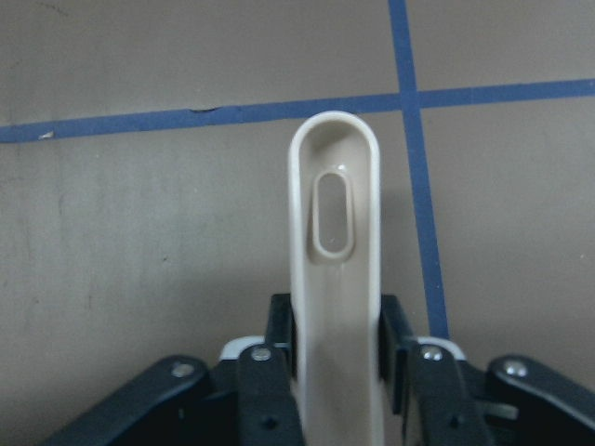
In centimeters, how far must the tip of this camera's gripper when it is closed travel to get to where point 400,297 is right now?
7.7

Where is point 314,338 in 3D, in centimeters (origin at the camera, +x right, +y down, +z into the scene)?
(0.4, 4.3, 15.9)

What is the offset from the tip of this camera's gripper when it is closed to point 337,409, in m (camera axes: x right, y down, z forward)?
(0.000, 0.029, -0.003)

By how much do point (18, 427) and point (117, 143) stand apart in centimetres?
15.1

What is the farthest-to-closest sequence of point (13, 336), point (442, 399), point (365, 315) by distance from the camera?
1. point (13, 336)
2. point (365, 315)
3. point (442, 399)

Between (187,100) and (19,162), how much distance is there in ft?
0.305

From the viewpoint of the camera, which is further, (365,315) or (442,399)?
(365,315)

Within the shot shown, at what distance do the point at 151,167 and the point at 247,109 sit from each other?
6.0cm

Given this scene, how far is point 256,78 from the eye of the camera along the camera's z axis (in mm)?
235

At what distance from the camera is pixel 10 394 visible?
216 mm

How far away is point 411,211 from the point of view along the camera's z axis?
0.755 feet

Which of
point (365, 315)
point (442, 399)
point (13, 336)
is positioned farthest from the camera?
point (13, 336)

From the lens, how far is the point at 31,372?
217 mm

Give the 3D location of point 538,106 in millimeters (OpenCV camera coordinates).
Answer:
(128, -63, 237)

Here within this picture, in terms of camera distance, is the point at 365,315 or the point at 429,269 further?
the point at 429,269

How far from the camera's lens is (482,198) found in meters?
0.232

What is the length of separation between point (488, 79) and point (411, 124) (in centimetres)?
5.1

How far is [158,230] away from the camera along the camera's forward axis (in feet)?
0.741

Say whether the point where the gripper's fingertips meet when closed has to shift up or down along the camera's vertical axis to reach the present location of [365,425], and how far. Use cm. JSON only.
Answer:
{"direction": "down", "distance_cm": 3.1}

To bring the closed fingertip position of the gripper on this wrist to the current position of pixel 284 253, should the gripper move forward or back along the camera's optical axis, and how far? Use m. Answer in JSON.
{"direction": "forward", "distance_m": 0.067}

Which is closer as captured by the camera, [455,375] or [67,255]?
[455,375]

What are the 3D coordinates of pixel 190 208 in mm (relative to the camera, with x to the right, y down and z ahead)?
(-60, -7, 228)

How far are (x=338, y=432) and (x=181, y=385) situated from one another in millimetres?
81

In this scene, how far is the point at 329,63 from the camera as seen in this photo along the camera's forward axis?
0.778ft

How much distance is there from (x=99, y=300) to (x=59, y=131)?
92 mm

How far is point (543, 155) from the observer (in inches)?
9.24

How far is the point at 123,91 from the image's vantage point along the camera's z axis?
23.3 cm
